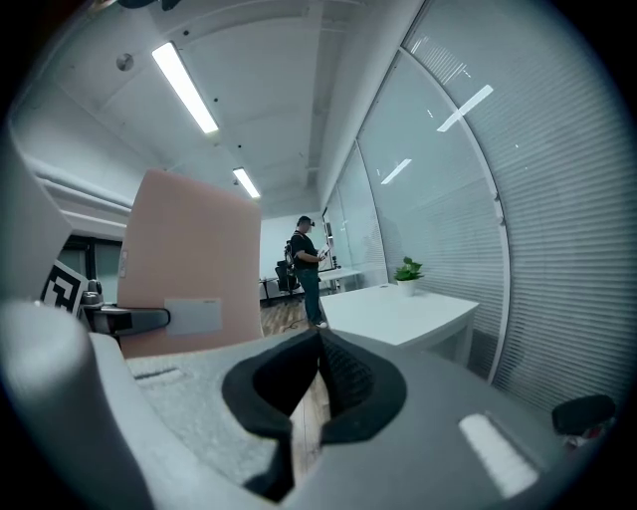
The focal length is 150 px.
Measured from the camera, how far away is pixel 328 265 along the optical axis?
464.0 cm

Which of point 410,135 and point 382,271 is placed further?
point 382,271

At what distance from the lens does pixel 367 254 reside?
1878mm

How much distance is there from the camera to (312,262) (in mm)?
2359

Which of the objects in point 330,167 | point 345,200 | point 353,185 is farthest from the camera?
point 330,167

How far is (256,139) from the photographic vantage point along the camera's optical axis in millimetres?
2367

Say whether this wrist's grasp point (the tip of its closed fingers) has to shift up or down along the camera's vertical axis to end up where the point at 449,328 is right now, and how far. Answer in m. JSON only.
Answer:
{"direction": "down", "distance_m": 0.216}

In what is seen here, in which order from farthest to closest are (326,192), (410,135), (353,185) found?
(326,192), (353,185), (410,135)

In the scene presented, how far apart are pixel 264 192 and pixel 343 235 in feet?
11.216

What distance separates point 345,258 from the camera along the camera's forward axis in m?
2.895

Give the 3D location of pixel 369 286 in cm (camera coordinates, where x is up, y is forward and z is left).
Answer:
(-42.1, 195.2, -67.4)

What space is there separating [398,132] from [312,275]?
210.2 cm

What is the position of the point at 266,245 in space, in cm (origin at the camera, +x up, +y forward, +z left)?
(30.5, 458.5, 169.1)

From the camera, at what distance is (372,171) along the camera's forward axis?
140.2 cm

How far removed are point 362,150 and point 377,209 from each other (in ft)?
2.417

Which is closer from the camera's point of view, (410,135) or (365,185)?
(410,135)

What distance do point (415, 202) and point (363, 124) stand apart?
114.6 cm

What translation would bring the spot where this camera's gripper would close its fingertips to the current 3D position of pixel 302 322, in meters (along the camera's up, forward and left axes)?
(-1.170, 2.490, 0.316)

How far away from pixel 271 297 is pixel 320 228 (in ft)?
8.666

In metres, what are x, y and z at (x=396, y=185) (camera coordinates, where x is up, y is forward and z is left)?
(0.573, 1.099, -0.634)

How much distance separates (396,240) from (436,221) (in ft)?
1.525

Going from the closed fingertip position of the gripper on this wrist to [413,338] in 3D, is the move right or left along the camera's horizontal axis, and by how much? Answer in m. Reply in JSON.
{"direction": "right", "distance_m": 0.309}

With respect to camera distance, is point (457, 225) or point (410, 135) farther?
point (410, 135)

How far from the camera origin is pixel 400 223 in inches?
45.27

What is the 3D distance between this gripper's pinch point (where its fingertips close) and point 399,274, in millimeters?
805

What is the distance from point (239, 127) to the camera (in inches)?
76.16

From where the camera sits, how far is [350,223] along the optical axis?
2335mm
